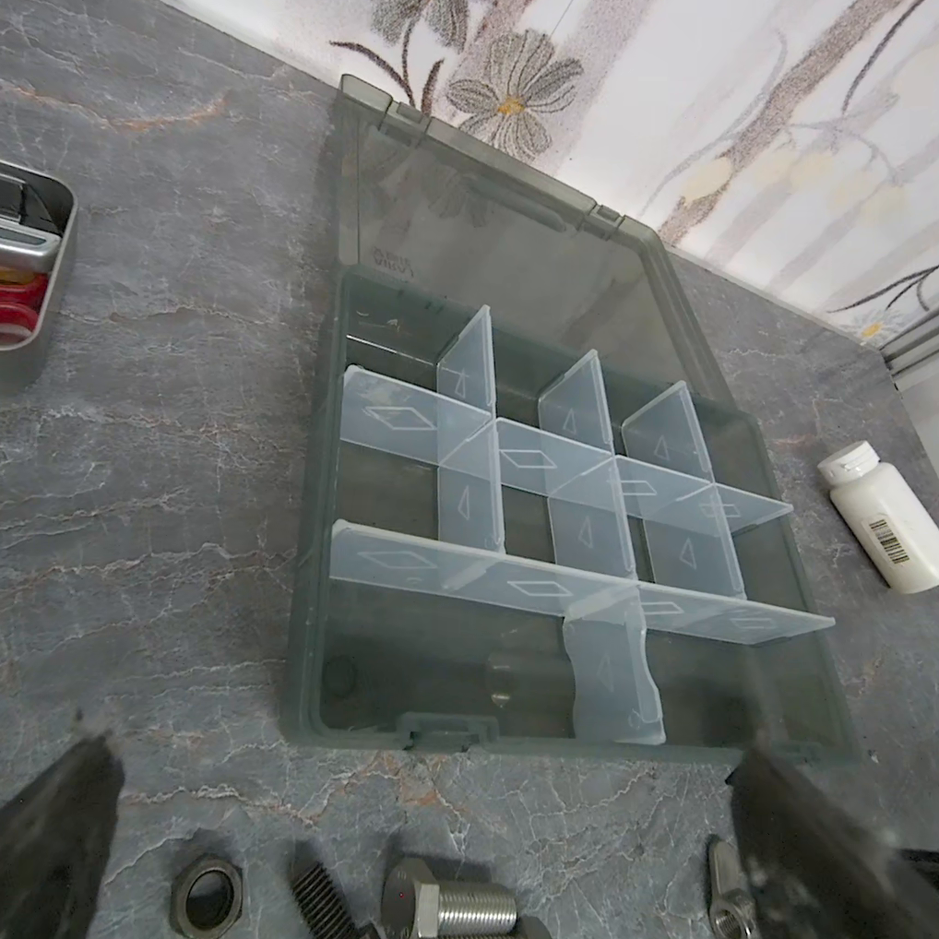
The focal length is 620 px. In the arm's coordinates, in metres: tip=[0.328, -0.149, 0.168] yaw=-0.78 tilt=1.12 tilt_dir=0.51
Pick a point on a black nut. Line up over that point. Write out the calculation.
Black nut: at (204, 901)
Spot straight below the gripper: (191, 811)
Offset right in the picture ≈ 0.008 m
Offset up in the picture ≈ -0.023 m
Picture right, in the arm's axes = (cos(yaw), sin(yaw)) = (cos(-0.78), sin(-0.78)) = (0.711, -0.703)
Picture up, in the arm's axes = (-sin(yaw), cos(yaw)) = (0.703, 0.711)
Move = offset right * picture right + offset up * picture up = 0.008 * (0.711, -0.703) + (-0.023) * (0.703, 0.711) = (-0.010, -0.022) m
New position = tip + move = (0.328, -0.149) + (-0.010, -0.022) = (0.318, -0.171) m
Distance to move = sqrt((-0.010)^2 + (-0.022)^2) = 0.024 m
Already lined up (within 0.02 m)? 0.024 >= 0.02, so no
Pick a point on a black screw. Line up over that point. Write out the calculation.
Black screw: at (328, 909)
Spot straight below the gripper: (191, 811)
Offset right in the picture ≈ 0.047 m
Offset up in the picture ≈ -0.026 m
Picture right, in the arm's axes = (cos(yaw), sin(yaw)) = (cos(-0.78), sin(-0.78)) = (0.711, -0.703)
Picture up, in the arm's axes = (-sin(yaw), cos(yaw)) = (0.703, 0.711)
Move = offset right * picture right + offset up * picture up = 0.047 * (0.711, -0.703) + (-0.026) * (0.703, 0.711) = (0.015, -0.052) m
New position = tip + move = (0.328, -0.149) + (0.015, -0.052) = (0.343, -0.201) m
Distance to move = sqrt(0.015^2 + (-0.052)^2) = 0.054 m
Already lined up (within 0.02 m)? 0.054 >= 0.02, so no
